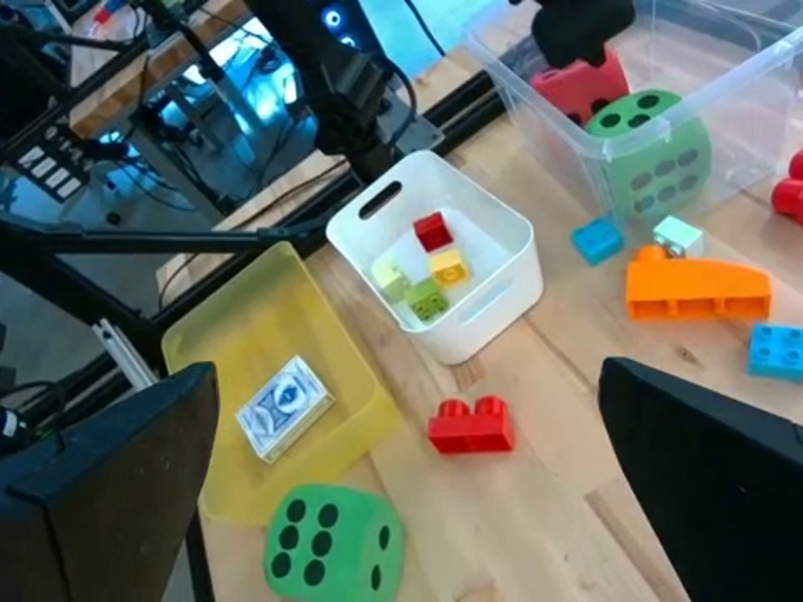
which way do i move the gripper sideways to get away from the die at pixel (x=654, y=176)? Left.
Would the fingertips move past the die at pixel (x=654, y=176) with the gripper advancing 20 centimetres? Yes or no? No.
